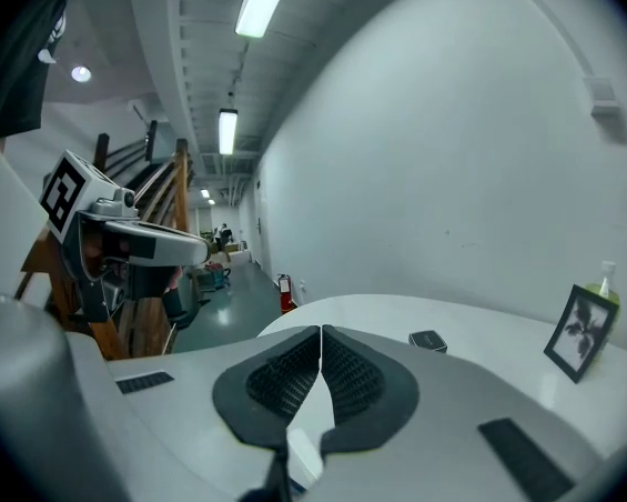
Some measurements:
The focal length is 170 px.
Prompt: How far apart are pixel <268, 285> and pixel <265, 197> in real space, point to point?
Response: It's about 1.516 m.

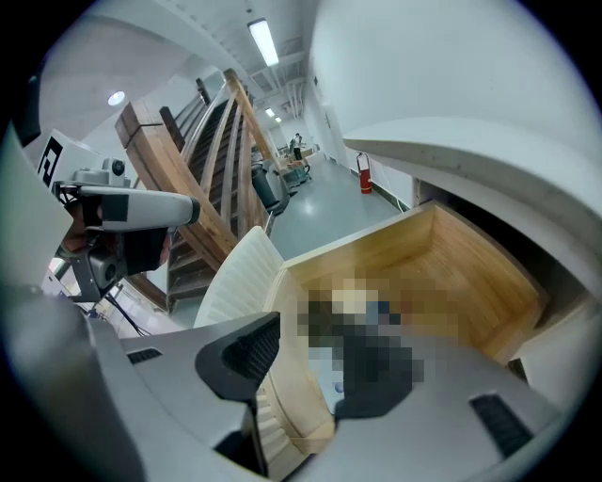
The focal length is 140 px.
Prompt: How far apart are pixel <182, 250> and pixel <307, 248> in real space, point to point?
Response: It's about 1.456 m.

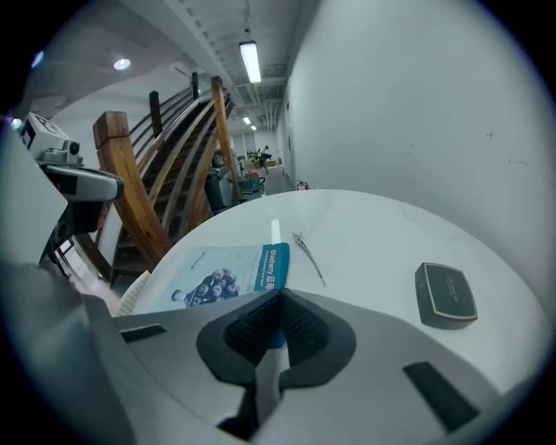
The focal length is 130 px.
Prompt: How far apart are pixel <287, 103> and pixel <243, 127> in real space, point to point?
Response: It's about 2.030 m.

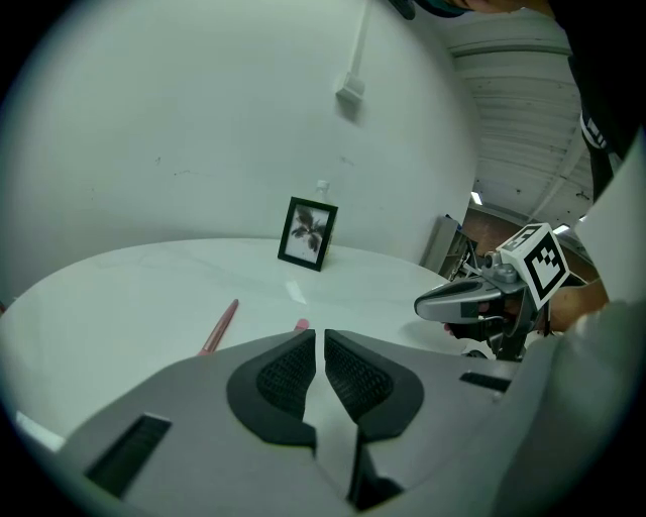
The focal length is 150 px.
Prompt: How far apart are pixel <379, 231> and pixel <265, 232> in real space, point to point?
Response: It's about 0.535 m.

